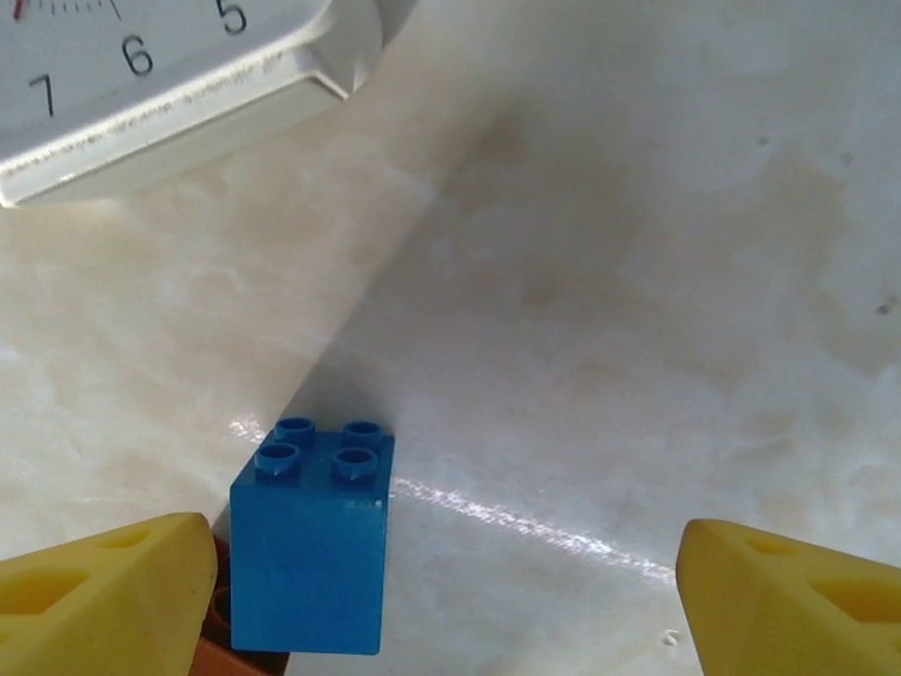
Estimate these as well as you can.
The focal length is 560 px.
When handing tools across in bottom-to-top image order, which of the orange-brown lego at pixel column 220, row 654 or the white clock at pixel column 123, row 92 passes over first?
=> the orange-brown lego
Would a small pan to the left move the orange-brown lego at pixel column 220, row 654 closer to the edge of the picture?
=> no
